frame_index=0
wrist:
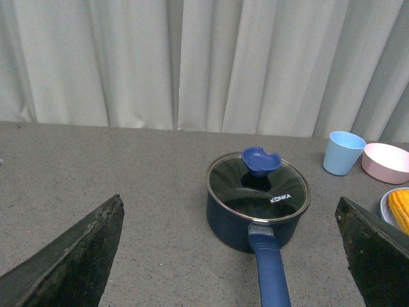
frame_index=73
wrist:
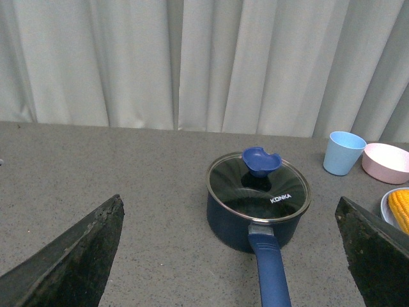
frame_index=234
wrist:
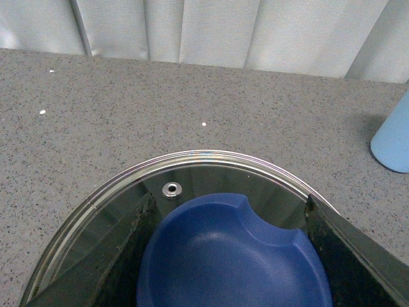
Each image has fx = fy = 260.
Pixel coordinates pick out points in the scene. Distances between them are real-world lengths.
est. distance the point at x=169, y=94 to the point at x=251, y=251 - 0.28 m.
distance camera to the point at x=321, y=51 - 0.36 m.
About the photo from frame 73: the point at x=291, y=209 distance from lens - 0.38 m.
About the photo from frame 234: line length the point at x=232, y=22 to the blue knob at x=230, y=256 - 0.31 m.
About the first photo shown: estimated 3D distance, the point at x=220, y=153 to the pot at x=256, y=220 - 0.31 m.
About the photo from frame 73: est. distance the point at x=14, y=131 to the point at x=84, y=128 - 0.18 m.
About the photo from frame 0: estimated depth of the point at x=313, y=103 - 0.69 m.
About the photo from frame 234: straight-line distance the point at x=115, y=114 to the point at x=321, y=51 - 0.30 m.
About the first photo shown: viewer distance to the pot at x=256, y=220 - 0.35 m.
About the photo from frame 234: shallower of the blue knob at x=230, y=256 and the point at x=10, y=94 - The blue knob at x=230, y=256.
